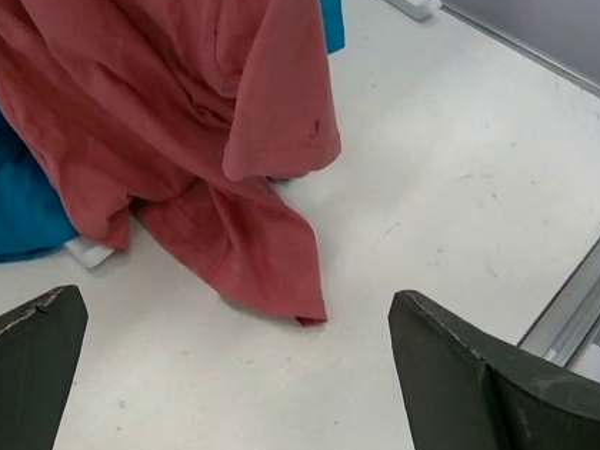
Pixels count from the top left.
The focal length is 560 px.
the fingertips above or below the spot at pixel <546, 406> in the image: above
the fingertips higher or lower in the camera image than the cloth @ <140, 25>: lower
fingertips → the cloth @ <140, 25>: 340 millimetres
